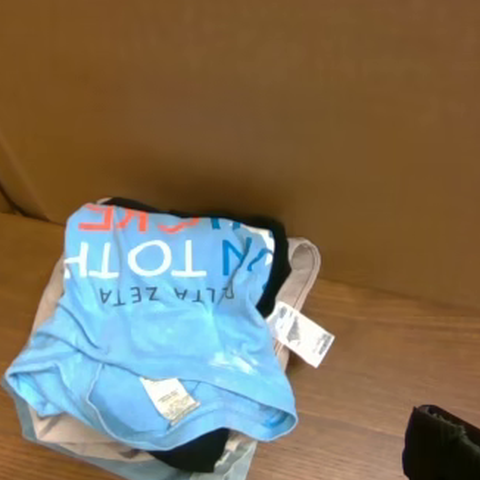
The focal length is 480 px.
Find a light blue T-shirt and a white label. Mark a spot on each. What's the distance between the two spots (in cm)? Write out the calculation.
Light blue T-shirt: pixel (156, 318), depth: about 41.1 cm
White label: pixel (173, 401), depth: about 37.4 cm
Offset in the image plane: about 6.1 cm
Depth offset = 41.1 - 37.4 = 3.7 cm
Distance = sqrt(offset in the image plane^2 + depth offset^2) = sqrt(6.1^2 + 3.7^2) = 7.1 cm
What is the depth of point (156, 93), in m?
0.386
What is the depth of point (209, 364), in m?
0.394
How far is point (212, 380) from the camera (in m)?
0.388
